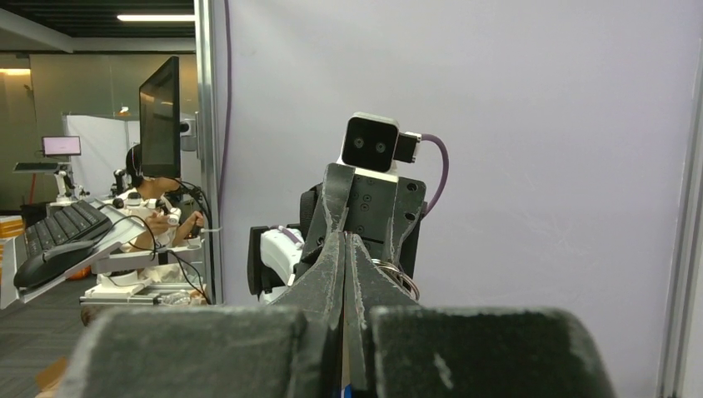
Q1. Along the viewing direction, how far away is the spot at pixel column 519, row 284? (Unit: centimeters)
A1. Approx. 79.5 centimeters

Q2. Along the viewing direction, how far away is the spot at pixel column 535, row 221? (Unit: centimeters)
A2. Approx. 77.4 centimeters

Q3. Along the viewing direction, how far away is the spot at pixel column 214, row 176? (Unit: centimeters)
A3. Approx. 76.5 centimeters

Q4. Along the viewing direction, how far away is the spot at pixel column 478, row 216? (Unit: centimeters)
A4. Approx. 77.8 centimeters

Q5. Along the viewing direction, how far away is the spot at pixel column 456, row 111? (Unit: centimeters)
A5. Approx. 75.0 centimeters

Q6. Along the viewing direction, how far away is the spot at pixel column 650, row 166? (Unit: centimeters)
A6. Approx. 74.8 centimeters

